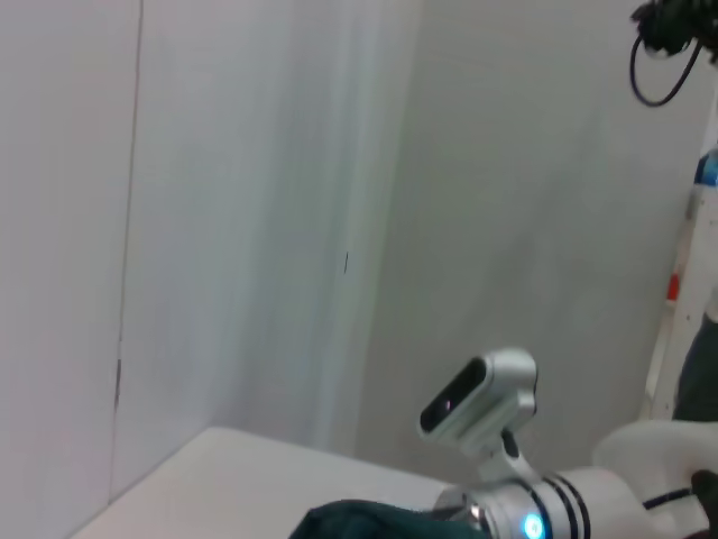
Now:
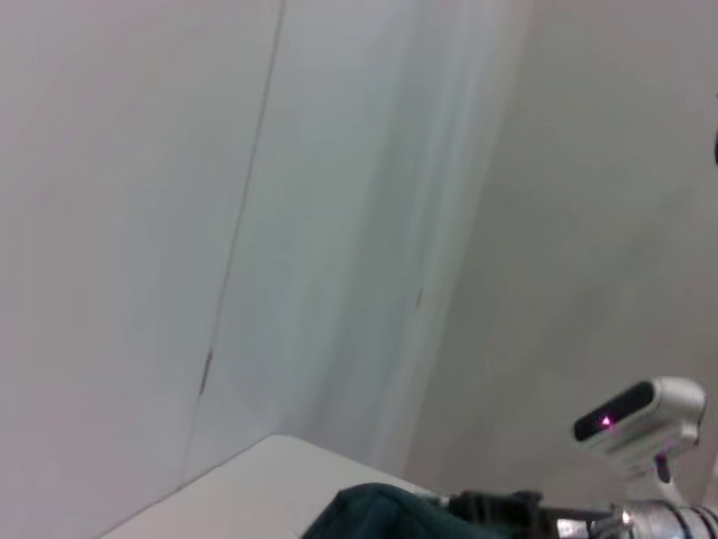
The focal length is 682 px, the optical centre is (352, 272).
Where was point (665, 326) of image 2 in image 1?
[585, 256]
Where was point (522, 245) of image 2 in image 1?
[442, 195]
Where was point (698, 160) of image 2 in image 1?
[600, 91]
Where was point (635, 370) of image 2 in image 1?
[561, 301]
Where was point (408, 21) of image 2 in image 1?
out of view
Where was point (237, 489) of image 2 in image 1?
[170, 490]
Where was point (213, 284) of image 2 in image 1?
[109, 299]
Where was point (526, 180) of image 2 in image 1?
[439, 130]
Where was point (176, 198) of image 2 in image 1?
[48, 224]
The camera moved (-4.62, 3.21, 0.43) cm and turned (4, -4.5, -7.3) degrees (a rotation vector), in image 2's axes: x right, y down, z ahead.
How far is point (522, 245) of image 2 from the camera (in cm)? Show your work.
Same point in image 1: (442, 195)
Lens distortion: small
Without the rotation = (442, 195) rotated by (-4, 4.5, 7.3) degrees = (503, 258)
Parallax in x = 503 - 522 = -19 px
Pixels from centre = 503 - 352 = 151 px
Depth = (focal length · move right - pixels from centre · move ahead) / parallax = (682 · (-4.62) - 151 · 0.43) / (-19) = (-3150.84 - 64.93) / (-19) = -3215.77 / (-19) = 169.3 cm
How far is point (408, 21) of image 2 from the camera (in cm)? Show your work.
Same point in image 1: out of view, so can't triangulate
Estimated depth ≈ 87.3 cm
